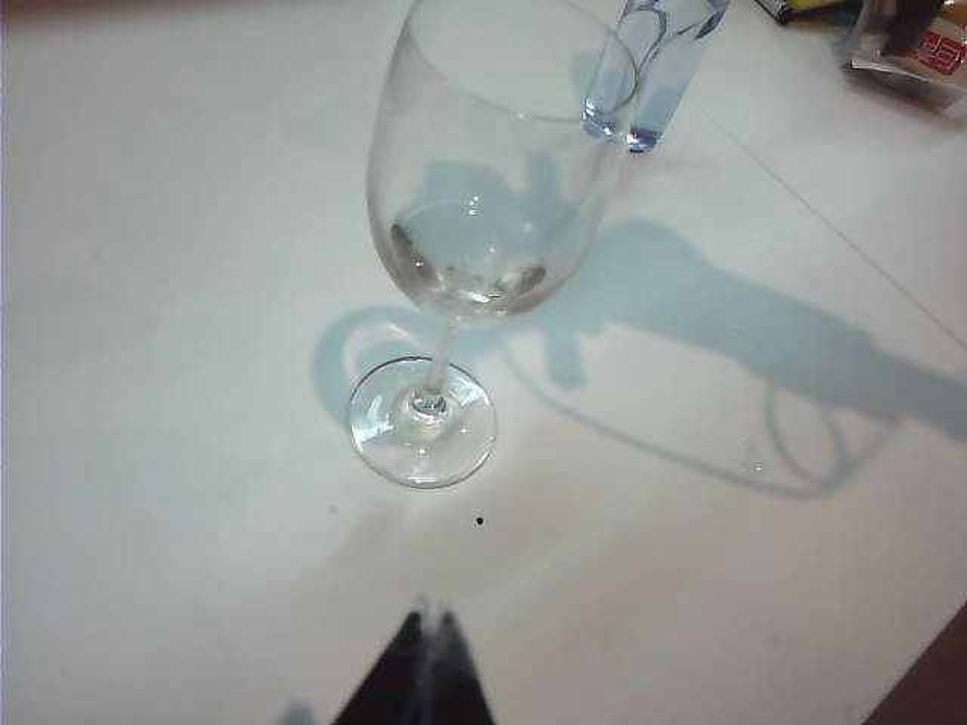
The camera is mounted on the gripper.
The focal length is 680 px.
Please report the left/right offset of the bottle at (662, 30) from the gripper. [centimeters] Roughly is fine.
The off-center distance of the bottle at (662, 30) from the gripper centerline is 11 centimetres to the right.
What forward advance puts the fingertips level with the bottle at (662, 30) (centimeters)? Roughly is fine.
Along the tool axis, the bottle at (662, 30) sits beyond the tool tip by 43 centimetres.
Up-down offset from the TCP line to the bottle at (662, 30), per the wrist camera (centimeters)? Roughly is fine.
The gripper's vertical error to the bottle at (662, 30), expressed in its own frame, is 5 centimetres up.
